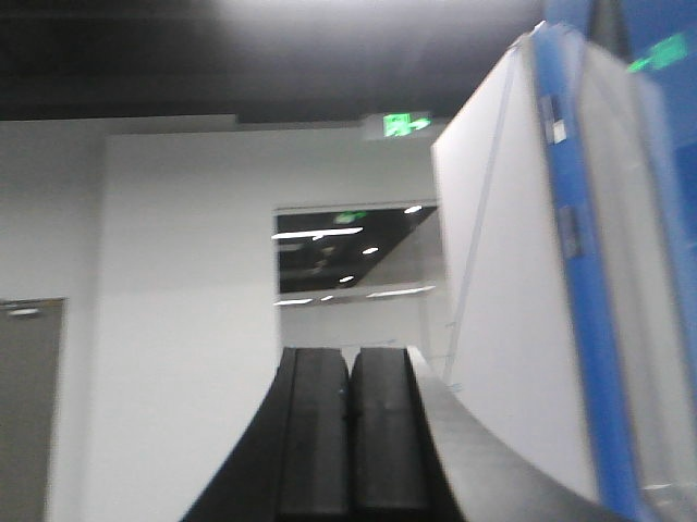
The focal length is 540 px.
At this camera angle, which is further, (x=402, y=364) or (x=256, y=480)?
(x=402, y=364)

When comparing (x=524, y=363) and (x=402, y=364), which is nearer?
(x=402, y=364)

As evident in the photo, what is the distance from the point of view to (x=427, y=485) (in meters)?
0.080

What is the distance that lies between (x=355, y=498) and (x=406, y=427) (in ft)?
0.062

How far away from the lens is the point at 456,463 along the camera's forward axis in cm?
7.8

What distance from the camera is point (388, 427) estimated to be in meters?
0.091

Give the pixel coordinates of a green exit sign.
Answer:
(398,124)

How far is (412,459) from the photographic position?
8.5 cm

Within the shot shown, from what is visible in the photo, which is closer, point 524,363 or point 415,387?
point 415,387

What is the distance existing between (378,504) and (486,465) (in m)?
0.016

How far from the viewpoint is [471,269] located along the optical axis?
1.459 metres

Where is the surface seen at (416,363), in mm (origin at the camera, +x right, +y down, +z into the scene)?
(14, 25, 112)

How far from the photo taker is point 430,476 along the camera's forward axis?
81mm

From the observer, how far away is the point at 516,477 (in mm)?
75

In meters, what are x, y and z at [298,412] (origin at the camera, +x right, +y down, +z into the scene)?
(-0.008, 0.029, 0.093)

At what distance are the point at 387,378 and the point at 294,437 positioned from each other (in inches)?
0.95

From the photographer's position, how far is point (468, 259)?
1.470m

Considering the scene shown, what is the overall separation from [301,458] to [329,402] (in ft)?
0.047
